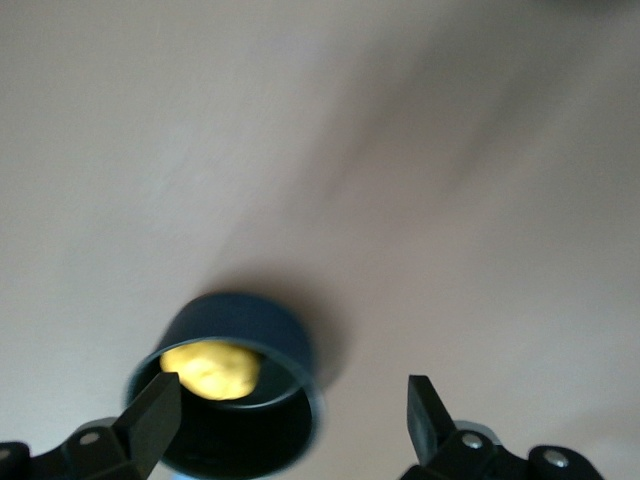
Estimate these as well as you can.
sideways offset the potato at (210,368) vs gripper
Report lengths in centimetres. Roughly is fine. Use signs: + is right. -9
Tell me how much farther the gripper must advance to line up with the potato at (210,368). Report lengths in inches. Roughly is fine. 7
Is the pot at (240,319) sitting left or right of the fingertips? left
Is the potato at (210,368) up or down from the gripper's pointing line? down
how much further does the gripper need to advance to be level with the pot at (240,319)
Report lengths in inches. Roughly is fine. 7
